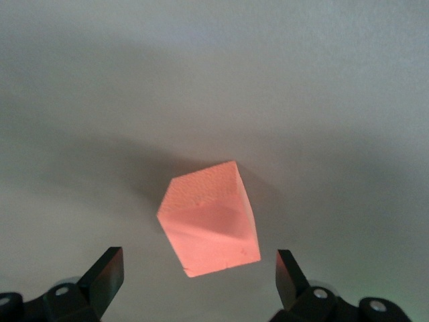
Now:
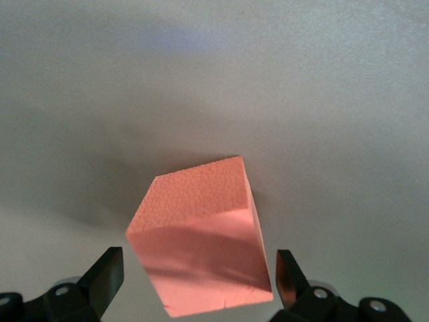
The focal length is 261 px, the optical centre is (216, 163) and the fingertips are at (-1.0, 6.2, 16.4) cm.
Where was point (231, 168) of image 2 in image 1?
[227, 169]
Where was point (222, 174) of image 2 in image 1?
[220, 173]
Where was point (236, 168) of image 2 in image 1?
[231, 169]
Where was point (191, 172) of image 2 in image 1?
[198, 174]
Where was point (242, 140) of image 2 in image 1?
[235, 149]
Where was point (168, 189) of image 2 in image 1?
[183, 186]
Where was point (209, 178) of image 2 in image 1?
[211, 177]
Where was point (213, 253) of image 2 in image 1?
[216, 227]
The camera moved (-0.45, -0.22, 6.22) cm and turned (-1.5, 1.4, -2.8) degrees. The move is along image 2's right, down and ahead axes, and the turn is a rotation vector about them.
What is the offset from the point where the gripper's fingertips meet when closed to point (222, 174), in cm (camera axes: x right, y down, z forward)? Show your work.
Same point in image 1: (220, 173)
Lens distortion: small
Without the rotation = (220, 173) rotated by (1.5, -1.4, 2.8) degrees = (213, 166)
Shift in x = 213 - 222 = -9 px, too small to triangulate
Depth by eye ≈ 14.5 cm
Right of the camera = (x - centre x) × depth / focal length = (222 - 216) × 14.5 / 261 = 0.3 cm
Down from the camera = (y - centre y) × depth / focal length = (174 - 163) × 14.5 / 261 = 0.6 cm
Offset = (right, down, depth) - fingertips = (0.3, 0.6, 14.5) - (-1.0, 6.2, 16.4) = (1.3, -5.6, -1.9) cm
Between the fingers? no
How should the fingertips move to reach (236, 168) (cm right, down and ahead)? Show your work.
Same point in image 1: (231, 169)
Lens distortion: small
Without the rotation = (231, 169) rotated by (1.5, -1.4, 2.8) degrees = (224, 163)
Shift in x = 224 - 236 = -12 px
Pixels from centre = 224 - 216 = 8 px
Depth = (focal length × move right - pixels from centre × move ahead) / shift = (261 × (-0.45) - 8 × 6.22) / (-12) = (-117.45 - 49.76) / (-12) = -167.21 / (-12) = 13.9 cm
Right of the camera = (x - centre x) × depth / focal length = (236 - 216) × 13.9 / 261 = 1.1 cm
Down from the camera = (y - centre y) × depth / focal length = (168 - 163) × 13.9 / 261 = 0.3 cm
Offset = (right, down, depth) - fingertips = (1.1, 0.3, 13.9) - (-1.0, 6.2, 16.4) = (2.1, -5.9, -2.5) cm
Between the fingers? no
